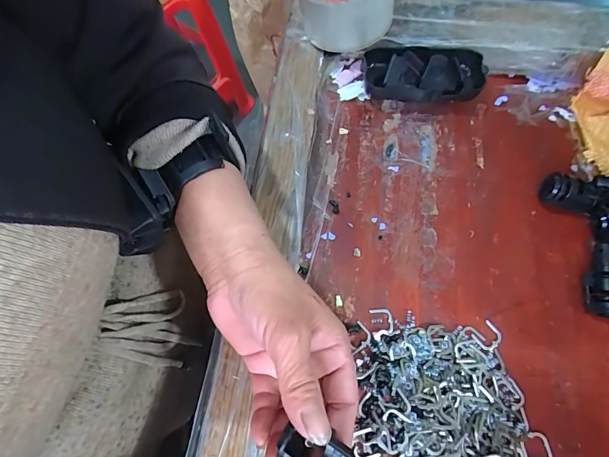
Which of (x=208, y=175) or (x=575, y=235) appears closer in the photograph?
(x=208, y=175)

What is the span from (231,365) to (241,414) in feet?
0.102

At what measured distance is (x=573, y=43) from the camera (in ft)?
1.064

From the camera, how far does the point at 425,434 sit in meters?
0.231

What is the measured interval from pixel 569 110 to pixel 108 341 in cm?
42.7

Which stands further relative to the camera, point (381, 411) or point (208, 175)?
point (381, 411)

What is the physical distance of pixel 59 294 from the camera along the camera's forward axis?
0.142m

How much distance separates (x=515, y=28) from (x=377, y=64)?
5.45 inches

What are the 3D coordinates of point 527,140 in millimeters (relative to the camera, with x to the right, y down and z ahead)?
(207, -81, 326)

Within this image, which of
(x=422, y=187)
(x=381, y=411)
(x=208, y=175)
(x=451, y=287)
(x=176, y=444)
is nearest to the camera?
(x=208, y=175)

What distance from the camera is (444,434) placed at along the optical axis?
0.229 m

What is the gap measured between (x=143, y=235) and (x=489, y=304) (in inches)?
9.90

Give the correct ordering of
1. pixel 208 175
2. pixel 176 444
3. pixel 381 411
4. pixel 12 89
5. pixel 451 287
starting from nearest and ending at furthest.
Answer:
pixel 12 89 → pixel 208 175 → pixel 381 411 → pixel 451 287 → pixel 176 444

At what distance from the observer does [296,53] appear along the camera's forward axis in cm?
35.2

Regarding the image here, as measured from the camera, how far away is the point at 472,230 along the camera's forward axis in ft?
0.959

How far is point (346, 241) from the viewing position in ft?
0.951

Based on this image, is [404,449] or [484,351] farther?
[484,351]

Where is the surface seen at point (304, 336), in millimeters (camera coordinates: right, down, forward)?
(0, 53, 174)

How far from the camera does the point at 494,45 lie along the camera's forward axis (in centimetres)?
33.2

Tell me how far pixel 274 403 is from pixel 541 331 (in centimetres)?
20.3

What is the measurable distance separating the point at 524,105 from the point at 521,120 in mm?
18

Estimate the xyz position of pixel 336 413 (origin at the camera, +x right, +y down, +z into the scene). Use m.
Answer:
(0.018, 0.101, 0.193)

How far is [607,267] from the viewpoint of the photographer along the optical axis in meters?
0.262
